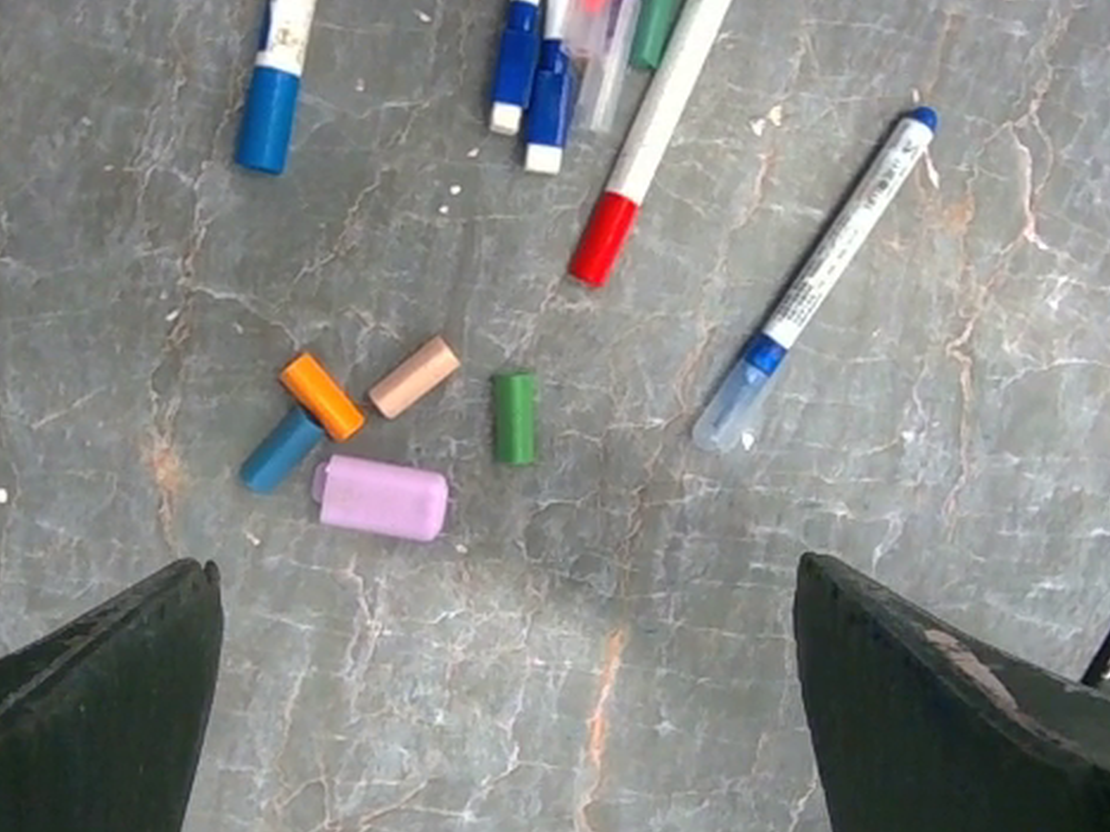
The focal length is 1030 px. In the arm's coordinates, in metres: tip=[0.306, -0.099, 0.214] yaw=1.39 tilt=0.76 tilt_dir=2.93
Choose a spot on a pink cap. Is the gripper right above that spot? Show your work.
Pink cap: at (378, 496)
Going straight down, the gripper lands at: (486, 431)
Error right in the image ≈ -0.036 m
Error up in the image ≈ -0.020 m
Image right, in the arm's axes = (cos(yaw), sin(yaw)) = (cos(1.39), sin(1.39)) = (0.180, 0.984)
Image up, in the arm's axes = (-sin(yaw), cos(yaw)) = (-0.984, 0.180)
Move = error right × image right + error up × image up = -0.036 × (0.180, 0.984) + (-0.020) × (-0.984, 0.180) = (0.013, -0.039) m
New position = tip + move = (0.306, -0.099) + (0.013, -0.039) = (0.319, -0.138) m
Distance to move = √(0.013² + (-0.039)²) = 0.041 m
Lined up (within 0.02 m)? 0.041 ≥ 0.02, so no
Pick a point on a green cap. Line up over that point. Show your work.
Green cap: at (511, 382)
Going straight down, the gripper lands at: (486, 431)
Error right in the image ≈ 0.008 m
Error up in the image ≈ 0.017 m
Image right, in the arm's axes = (cos(yaw), sin(yaw)) = (cos(1.39), sin(1.39)) = (0.180, 0.984)
Image up, in the arm's axes = (-sin(yaw), cos(yaw)) = (-0.984, 0.180)
Move = error right × image right + error up × image up = 0.008 × (0.180, 0.984) + 0.017 × (-0.984, 0.180) = (-0.015, 0.011) m
New position = tip + move = (0.306, -0.099) + (-0.015, 0.011) = (0.291, -0.088) m
Distance to move = √((-0.015)² + 0.011²) = 0.019 m
Lined up to begin with (within 0.02 m)? 0.019 < 0.02, so yes
